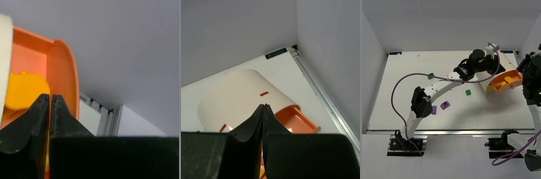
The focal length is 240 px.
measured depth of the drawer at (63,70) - 10.9 in
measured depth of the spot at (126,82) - 23.3 in
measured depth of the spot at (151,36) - 18.9 in
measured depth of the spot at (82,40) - 20.3 in
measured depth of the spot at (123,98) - 25.1 in
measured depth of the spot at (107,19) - 18.4 in
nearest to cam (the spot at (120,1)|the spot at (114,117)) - The spot at (120,1)
